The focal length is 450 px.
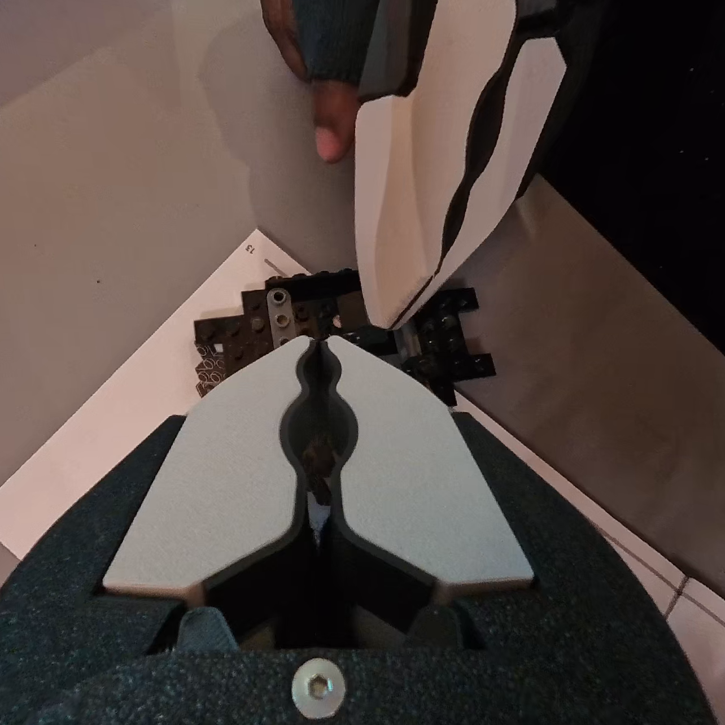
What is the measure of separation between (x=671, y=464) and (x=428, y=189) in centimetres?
14.0

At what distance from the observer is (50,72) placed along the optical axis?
0.164m

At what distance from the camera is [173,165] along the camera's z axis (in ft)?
0.543

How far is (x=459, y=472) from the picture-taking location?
8.3cm

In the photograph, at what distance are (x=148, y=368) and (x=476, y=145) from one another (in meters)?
0.122

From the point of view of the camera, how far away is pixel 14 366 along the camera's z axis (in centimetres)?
13.9

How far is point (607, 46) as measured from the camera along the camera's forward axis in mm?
204

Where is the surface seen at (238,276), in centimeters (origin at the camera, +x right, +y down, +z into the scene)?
(-4.5, -3.0, 16.0)

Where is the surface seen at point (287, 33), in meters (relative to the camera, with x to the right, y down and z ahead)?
(-0.027, -0.113, 0.156)

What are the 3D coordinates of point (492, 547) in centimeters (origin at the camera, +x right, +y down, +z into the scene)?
(1.9, 2.8, 7.0)

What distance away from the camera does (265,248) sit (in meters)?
0.163

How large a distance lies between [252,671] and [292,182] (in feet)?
0.532

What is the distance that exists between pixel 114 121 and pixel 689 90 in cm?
21.8

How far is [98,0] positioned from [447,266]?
179 millimetres

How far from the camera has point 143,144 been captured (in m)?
0.165

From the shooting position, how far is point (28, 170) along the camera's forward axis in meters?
0.154

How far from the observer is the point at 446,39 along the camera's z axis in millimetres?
105
